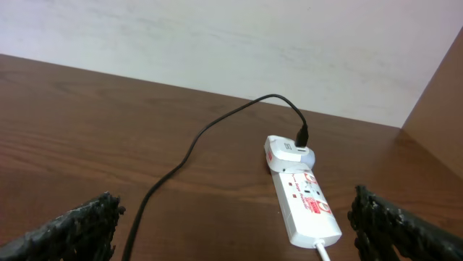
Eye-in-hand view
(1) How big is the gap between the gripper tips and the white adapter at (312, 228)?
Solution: Something like 21.5 centimetres.
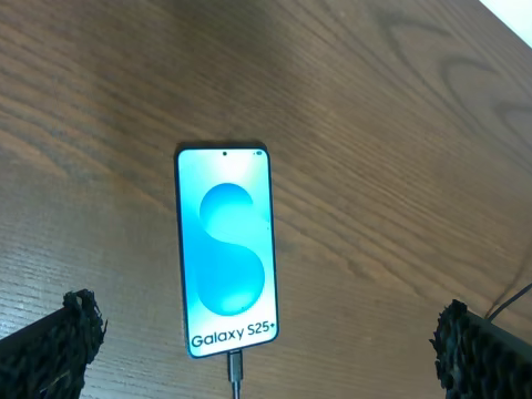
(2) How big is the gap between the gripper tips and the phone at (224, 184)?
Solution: Something like 18.8 centimetres.
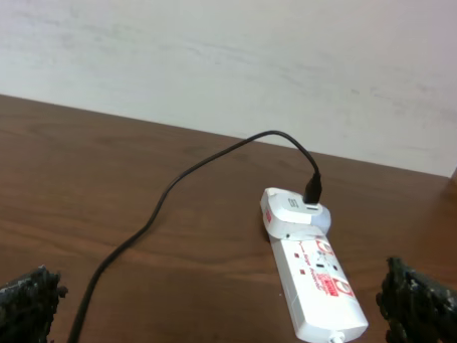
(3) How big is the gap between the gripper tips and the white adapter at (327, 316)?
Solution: Something like 21.5 centimetres.
